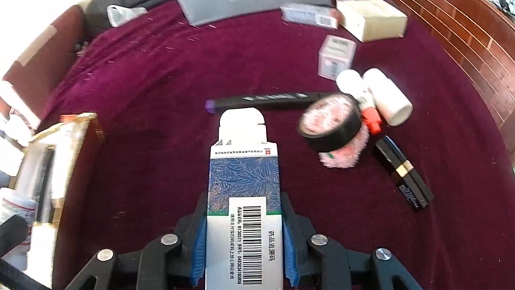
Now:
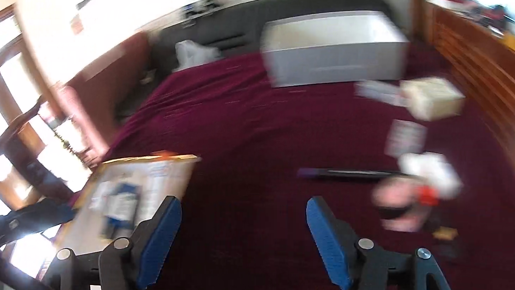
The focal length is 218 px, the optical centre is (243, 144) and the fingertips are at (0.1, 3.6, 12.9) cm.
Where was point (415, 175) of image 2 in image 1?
[349, 94]
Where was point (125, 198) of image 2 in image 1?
[38, 177]
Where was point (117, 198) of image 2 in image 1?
[32, 179]
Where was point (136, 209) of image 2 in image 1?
[43, 186]
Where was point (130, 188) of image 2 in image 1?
[43, 165]
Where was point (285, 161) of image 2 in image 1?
[193, 97]
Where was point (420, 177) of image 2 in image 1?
[356, 98]
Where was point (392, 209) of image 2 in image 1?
[326, 143]
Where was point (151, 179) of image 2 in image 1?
[58, 149]
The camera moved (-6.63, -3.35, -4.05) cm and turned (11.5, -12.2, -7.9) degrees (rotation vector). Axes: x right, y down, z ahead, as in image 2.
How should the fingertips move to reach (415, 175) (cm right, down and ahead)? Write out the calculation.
Same point in image 1: (349, 94)
Lens distortion: too large to triangulate
Depth by eye ≈ 20.8 cm
Right of the camera ≈ 21.6 cm
Down from the camera ≈ 3.8 cm
From the fingertips = (right, down, depth) - fingertips = (21.6, 3.8, 20.8) - (0.1, 3.6, 12.9) = (21.5, 0.2, 7.9) cm
Between the fingers? no
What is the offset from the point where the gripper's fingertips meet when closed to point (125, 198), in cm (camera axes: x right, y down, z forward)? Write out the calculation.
Same point in image 1: (38, 177)
Lens distortion: too large to triangulate
Depth by eye ≈ 30.3 cm
Right of the camera ≈ -18.7 cm
Down from the camera ≈ 8.5 cm
From the fingertips = (right, down, depth) - fingertips = (-18.7, 8.5, 30.3) - (0.1, 3.6, 12.9) = (-18.8, 4.9, 17.4) cm
Between the fingers? no
